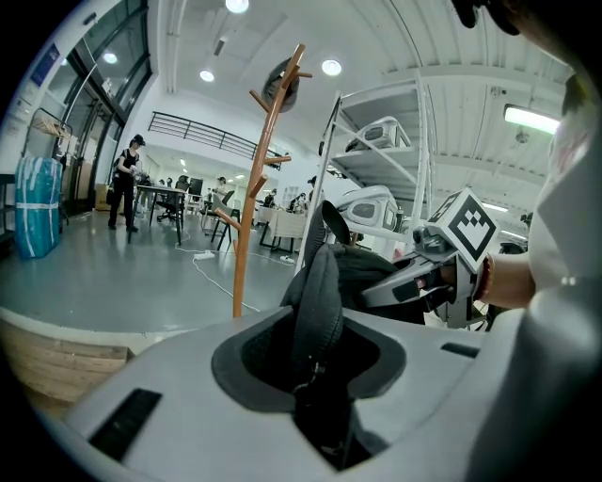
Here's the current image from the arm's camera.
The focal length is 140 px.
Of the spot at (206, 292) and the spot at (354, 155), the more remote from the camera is the spot at (206, 292).
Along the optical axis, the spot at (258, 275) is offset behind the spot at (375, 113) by 73 centimetres.
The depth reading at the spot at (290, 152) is 596 centimetres.
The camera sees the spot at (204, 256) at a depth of 147 centimetres.
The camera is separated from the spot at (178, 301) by 73 centimetres.
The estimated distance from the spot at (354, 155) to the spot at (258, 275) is 139 centimetres.
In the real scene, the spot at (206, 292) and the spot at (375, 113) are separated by 181 centimetres, point to point.
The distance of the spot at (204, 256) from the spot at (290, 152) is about 615 centimetres.
